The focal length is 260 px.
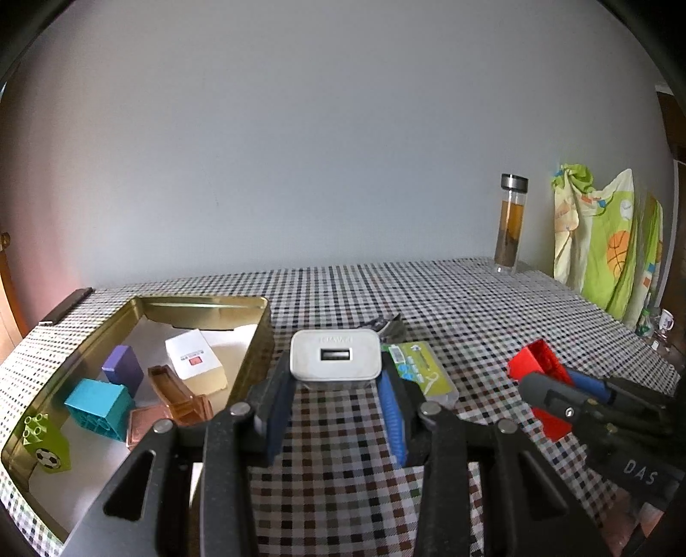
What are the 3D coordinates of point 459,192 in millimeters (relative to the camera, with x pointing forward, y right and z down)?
(495, 271, -219)

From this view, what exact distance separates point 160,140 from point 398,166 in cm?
47.5

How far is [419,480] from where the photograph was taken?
135 mm

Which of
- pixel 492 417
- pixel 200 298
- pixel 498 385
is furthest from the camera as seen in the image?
pixel 200 298

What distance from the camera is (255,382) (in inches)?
7.66

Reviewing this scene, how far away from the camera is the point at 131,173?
1.215ft

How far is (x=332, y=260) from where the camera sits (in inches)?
20.33

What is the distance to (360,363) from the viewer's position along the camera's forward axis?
104mm

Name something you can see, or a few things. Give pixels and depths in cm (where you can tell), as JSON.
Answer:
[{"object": "white USB charger", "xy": [335, 354], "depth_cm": 10.7}, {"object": "white box", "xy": [194, 358], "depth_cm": 20.1}, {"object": "green packet", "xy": [422, 373], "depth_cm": 19.9}, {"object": "green toy", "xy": [45, 444]}, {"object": "teal block", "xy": [101, 407]}, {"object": "gold tin tray", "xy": [257, 339], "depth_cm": 21.4}]

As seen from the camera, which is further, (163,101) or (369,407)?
(163,101)

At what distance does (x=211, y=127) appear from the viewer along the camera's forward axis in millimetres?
372

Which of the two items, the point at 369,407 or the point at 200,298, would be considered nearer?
the point at 369,407

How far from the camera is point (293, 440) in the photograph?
170 millimetres

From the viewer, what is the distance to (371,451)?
161 mm

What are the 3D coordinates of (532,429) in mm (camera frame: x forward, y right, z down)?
(152, 167, 116)

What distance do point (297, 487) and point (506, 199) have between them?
1.925 ft

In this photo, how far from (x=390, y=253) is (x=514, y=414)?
1.331 feet

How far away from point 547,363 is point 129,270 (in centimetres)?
68.3
